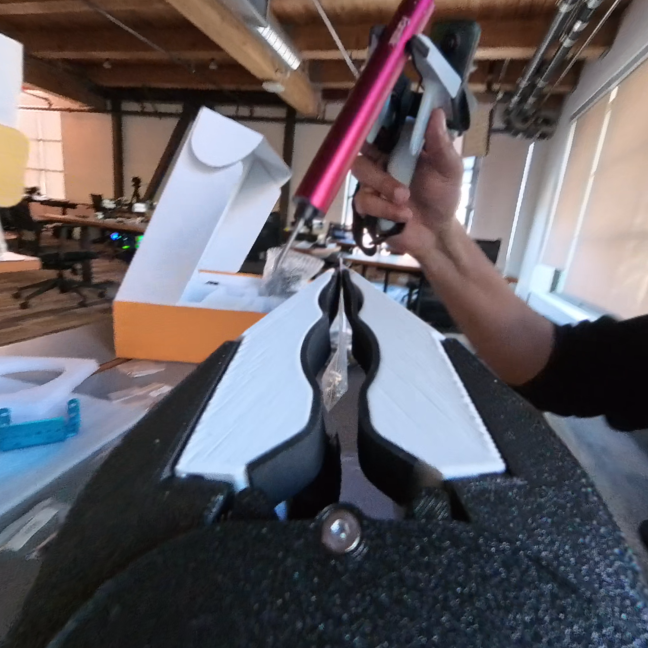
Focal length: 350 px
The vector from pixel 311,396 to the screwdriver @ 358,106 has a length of 17.4 cm.
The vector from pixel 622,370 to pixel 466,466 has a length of 39.4 cm.
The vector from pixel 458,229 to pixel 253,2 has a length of 392.3 cm.
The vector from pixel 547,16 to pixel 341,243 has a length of 330.3 cm.
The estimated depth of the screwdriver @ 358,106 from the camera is 18.5 cm.
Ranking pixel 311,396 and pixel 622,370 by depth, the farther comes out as pixel 622,370.
